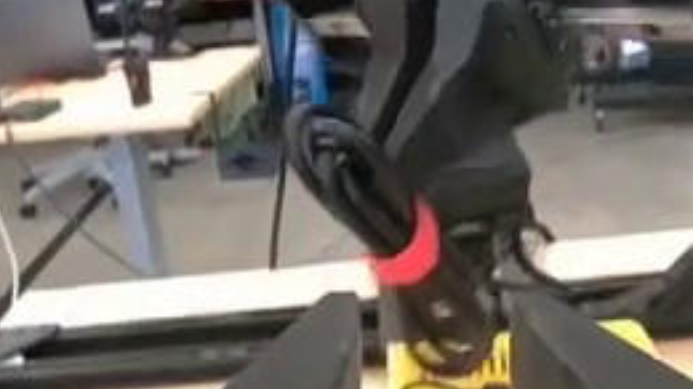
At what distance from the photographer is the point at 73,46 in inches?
90.26

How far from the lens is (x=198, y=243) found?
10.223 ft

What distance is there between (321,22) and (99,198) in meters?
3.29

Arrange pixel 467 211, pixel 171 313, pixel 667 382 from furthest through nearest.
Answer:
pixel 171 313, pixel 467 211, pixel 667 382

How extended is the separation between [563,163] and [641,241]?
9.405 feet

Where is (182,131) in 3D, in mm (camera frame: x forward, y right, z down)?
(1760, -332, -127)

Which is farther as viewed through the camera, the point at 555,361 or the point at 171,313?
the point at 171,313

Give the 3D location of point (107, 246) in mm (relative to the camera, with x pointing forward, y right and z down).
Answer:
(3096, -849, 185)

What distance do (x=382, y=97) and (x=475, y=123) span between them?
0.110 feet

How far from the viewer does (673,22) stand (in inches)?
10.62

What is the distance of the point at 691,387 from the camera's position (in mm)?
76

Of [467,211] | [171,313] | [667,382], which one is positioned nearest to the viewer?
[667,382]

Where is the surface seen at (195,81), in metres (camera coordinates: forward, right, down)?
(2.103, -0.365, -0.275)

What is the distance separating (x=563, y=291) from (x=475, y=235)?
10.0 cm

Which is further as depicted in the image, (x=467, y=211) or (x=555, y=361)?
(x=467, y=211)

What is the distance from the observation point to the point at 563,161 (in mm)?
3599

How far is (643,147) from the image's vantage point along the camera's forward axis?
362.7cm

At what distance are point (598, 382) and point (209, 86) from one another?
2021 millimetres

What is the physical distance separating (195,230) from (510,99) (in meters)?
3.00

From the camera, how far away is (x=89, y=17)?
2285 mm

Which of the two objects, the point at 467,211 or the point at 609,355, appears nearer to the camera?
the point at 609,355

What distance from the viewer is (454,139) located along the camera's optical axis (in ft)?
0.97

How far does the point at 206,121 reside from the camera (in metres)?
1.91
